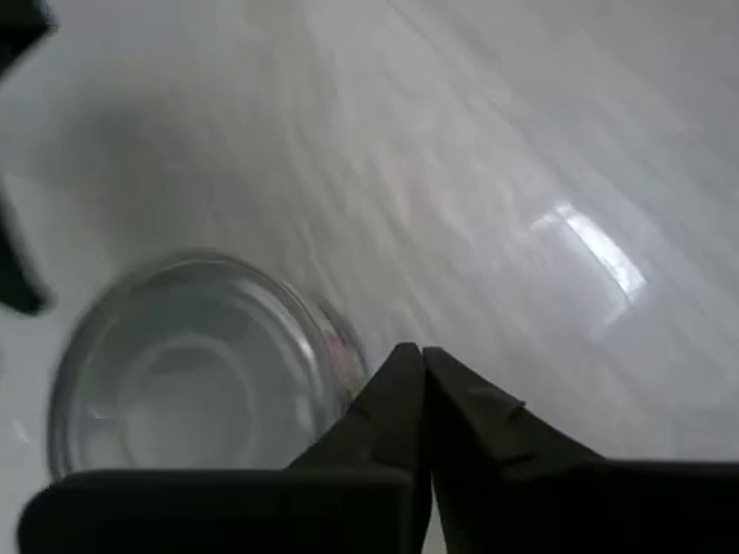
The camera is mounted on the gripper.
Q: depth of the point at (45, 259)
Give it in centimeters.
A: Close to 19.6 cm.
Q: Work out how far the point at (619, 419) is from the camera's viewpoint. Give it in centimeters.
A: Depth: 12.6 cm.
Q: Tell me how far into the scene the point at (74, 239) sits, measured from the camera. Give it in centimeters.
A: It's about 19.3 cm away.
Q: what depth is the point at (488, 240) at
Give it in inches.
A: Estimated at 5.7 in.
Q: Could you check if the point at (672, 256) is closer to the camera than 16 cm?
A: yes
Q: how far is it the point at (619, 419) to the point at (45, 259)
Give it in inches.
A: approx 8.2 in
